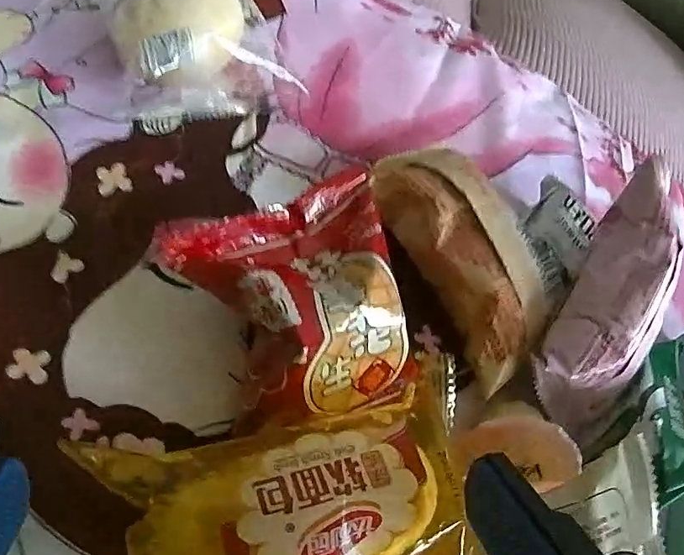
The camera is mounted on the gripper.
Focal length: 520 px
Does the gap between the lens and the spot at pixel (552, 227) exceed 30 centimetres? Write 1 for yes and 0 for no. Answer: 0
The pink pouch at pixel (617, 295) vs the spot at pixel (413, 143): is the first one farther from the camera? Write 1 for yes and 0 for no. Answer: 0
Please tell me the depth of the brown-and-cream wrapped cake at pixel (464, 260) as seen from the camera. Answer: 17.9 centimetres
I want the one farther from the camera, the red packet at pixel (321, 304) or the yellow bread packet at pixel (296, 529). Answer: The red packet
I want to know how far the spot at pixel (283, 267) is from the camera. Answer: 13.4 centimetres
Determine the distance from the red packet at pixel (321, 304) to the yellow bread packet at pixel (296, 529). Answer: 5.6 centimetres
